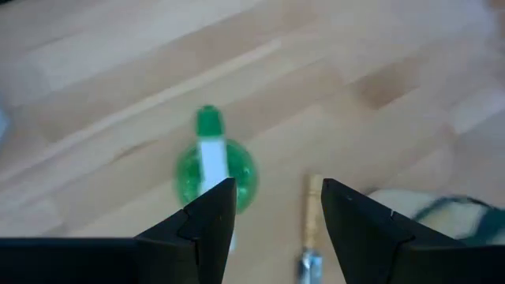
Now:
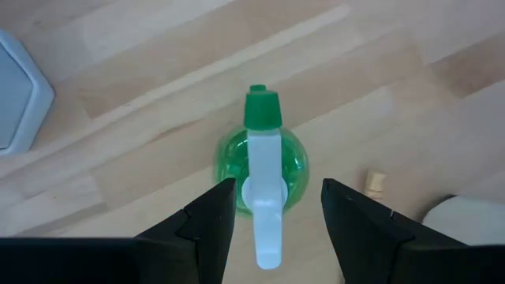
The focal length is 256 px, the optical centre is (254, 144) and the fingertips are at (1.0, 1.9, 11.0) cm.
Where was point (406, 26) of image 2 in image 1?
[329, 54]
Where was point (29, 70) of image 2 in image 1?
out of view
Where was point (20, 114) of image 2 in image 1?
out of view
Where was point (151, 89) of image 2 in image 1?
[109, 114]
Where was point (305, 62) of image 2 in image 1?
[248, 87]
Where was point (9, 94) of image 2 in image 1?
out of view
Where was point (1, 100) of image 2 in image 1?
out of view
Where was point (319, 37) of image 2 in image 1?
[258, 65]
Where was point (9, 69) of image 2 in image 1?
out of view
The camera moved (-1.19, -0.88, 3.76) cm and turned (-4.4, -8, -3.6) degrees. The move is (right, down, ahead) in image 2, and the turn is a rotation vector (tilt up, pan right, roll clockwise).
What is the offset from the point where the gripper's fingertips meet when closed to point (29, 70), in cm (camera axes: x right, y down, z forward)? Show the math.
In image 1: out of view, so can't triangulate
Depth by eye ≈ 22.3 cm
Right of the camera ≈ -19.9 cm
Down from the camera ≈ -6.5 cm
From the fingertips = (right, down, depth) − fingertips = (-19.9, -6.5, 22.3) − (1.0, 1.9, 11.0) = (-20.9, -8.4, 11.3) cm
Between the fingers? no
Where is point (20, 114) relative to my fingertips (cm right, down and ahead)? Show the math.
In image 1: out of view, so can't triangulate
Depth by eye ≈ 19.8 cm
Right of the camera ≈ -18.3 cm
Down from the camera ≈ -2.3 cm
From the fingertips = (right, down, depth) − fingertips = (-18.3, -2.3, 19.8) − (1.0, 1.9, 11.0) = (-19.3, -4.2, 8.8) cm
Between the fingers? no
